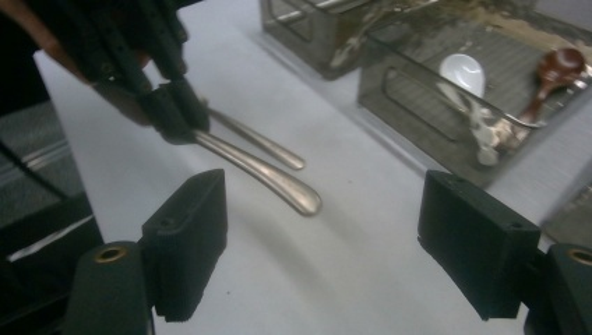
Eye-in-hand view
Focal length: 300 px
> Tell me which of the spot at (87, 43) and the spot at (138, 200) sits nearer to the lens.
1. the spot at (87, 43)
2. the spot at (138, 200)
1
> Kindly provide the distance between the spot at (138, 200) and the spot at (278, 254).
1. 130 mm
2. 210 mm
1
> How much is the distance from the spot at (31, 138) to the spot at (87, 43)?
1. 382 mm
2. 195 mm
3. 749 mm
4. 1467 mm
4
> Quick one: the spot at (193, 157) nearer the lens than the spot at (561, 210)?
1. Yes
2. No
2
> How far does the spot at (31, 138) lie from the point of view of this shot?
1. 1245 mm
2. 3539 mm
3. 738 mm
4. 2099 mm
1
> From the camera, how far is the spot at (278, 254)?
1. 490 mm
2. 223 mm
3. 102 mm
2
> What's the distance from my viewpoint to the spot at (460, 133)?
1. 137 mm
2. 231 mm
2
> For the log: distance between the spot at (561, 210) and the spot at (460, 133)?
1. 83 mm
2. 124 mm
1
